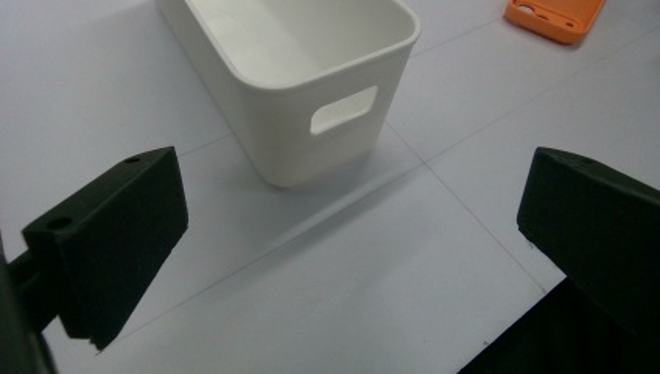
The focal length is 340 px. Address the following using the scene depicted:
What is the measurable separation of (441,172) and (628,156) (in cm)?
14.8

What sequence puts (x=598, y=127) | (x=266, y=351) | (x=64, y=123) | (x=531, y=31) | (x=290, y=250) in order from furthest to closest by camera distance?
(x=531, y=31), (x=598, y=127), (x=64, y=123), (x=290, y=250), (x=266, y=351)

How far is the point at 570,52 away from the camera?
31.2 cm

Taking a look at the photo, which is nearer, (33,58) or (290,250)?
(290,250)

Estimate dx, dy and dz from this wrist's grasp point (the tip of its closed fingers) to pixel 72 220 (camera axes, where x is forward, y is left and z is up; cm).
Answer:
(-5.2, 4.8, -1.0)

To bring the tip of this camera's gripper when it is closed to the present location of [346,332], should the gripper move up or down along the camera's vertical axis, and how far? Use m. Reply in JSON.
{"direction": "down", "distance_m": 0.081}

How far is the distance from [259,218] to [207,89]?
12.2cm

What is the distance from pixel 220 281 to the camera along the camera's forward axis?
0.614 ft

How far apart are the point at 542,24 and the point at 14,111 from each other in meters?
0.443

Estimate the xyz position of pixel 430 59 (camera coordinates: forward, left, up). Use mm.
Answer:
(296, -88, 112)

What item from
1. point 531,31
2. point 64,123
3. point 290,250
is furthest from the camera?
point 531,31

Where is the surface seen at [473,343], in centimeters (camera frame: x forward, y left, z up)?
(17.8, -7.6, -8.3)

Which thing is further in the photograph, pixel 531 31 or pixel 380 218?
pixel 531 31

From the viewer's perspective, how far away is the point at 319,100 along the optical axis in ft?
0.511

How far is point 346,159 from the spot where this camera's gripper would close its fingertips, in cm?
11.9

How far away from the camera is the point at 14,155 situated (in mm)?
223

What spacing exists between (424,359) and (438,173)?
11.8 centimetres

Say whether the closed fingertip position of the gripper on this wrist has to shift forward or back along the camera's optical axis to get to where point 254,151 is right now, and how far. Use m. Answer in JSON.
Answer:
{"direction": "forward", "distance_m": 0.088}

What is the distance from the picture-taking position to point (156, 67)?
0.897ft

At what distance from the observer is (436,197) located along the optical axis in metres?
0.224

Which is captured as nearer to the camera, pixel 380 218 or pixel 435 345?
pixel 435 345

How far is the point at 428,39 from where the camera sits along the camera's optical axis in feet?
1.021

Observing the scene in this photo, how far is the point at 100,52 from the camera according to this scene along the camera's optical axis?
0.280m

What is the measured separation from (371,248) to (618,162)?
0.201 meters

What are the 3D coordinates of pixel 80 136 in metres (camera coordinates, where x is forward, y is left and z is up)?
(0.234, 0.174, 0.036)

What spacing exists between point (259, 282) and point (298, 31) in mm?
216

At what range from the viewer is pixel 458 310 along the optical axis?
0.187 m
